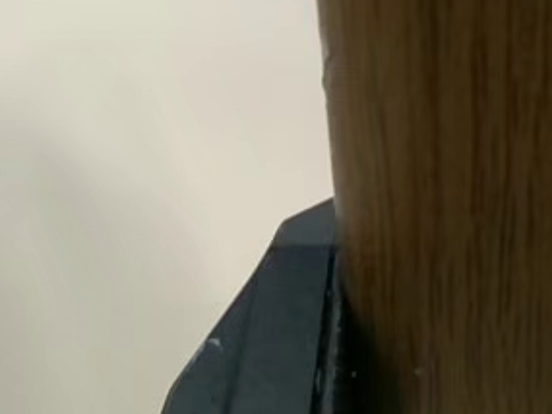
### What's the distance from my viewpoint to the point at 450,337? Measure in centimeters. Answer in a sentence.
The distance from the camera to the point at 450,337 is 6.6 centimetres.

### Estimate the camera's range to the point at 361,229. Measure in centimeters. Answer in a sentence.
Along the camera's viewing axis, the point at 361,229 is 6.5 centimetres out.

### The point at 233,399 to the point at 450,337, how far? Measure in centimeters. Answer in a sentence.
Taking depth into account, the point at 233,399 and the point at 450,337 are 1.9 centimetres apart.

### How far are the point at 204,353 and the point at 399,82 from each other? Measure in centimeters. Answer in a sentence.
The estimated distance from the point at 399,82 to the point at 204,353 is 2.9 centimetres.

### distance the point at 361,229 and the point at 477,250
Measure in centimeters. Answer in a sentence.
A string stretched from the point at 361,229 to the point at 477,250 would measure 1.0 centimetres.

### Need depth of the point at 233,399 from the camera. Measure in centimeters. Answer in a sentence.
The estimated depth of the point at 233,399 from the camera is 6.4 centimetres.

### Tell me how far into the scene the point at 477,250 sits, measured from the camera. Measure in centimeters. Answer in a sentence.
The image puts the point at 477,250 at a depth of 6.0 centimetres.

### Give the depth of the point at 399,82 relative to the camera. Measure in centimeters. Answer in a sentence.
In this image, the depth of the point at 399,82 is roughly 5.5 centimetres.

